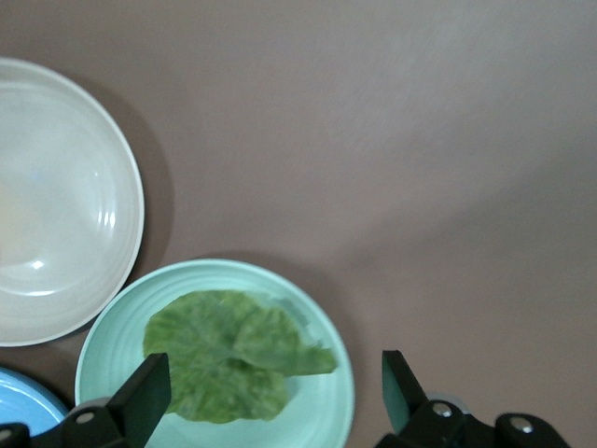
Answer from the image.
### If a hand at the photo's centre retreats from the cream plate seen at column 56, row 204, does it go left or right? Format: JSON
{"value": "right"}

### If this photo were cropped to just its left half, would most of the cream plate seen at column 56, row 204 survive the crop? Format: JSON
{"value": "yes"}

